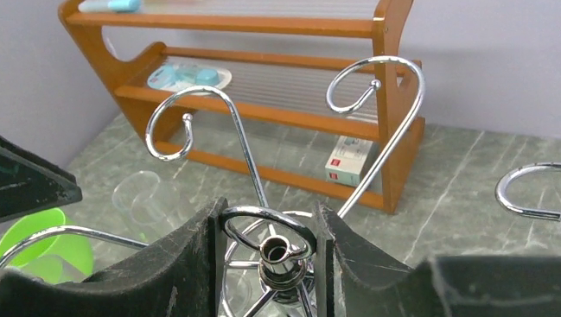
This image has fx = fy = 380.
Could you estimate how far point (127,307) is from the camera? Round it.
5 cm

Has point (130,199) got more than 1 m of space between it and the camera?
no

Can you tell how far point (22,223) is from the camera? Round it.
46 cm

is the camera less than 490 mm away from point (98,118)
no

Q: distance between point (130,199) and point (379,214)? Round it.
34 cm

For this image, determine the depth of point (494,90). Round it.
55 cm

